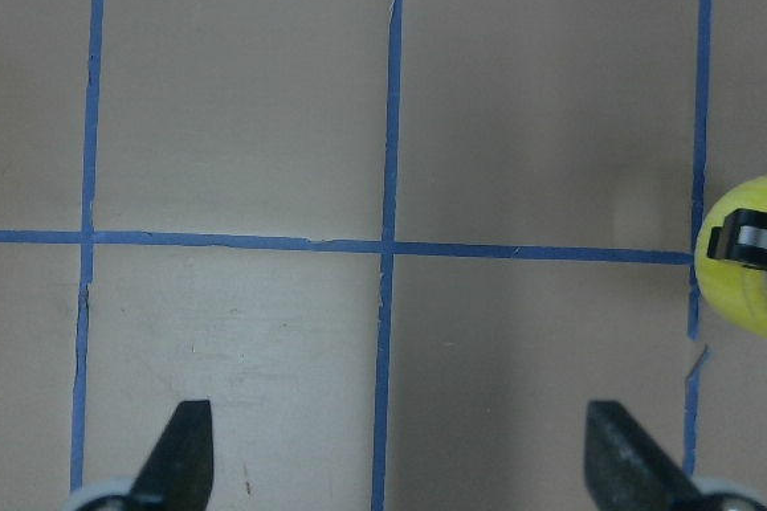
For this image, determine the depth of the tape located at (x=737, y=260). Answer in m. Round it.

~0.33 m

Estimate the sideways and vertical offset of the tape located at (x=737, y=260) from the gripper's line of sight. Answer in m. Round it.

right 0.20 m, up 0.00 m

